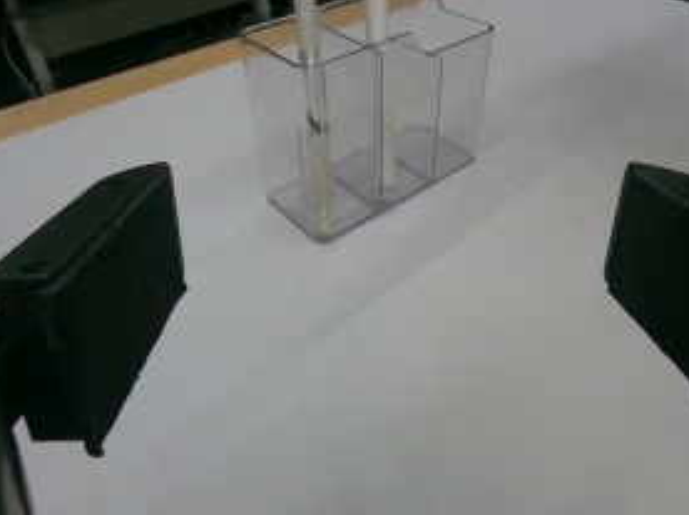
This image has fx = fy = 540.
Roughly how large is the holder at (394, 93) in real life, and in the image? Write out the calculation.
Real span ~ 13.2 cm
Opposite edges: (256, 144), (482, 76)
Span in the image = sqrt((482 - 256)**2 + (144 - 76)**2) = 236 px
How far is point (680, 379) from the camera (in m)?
0.221
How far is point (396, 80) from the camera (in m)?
0.264
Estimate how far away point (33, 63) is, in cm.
155.9
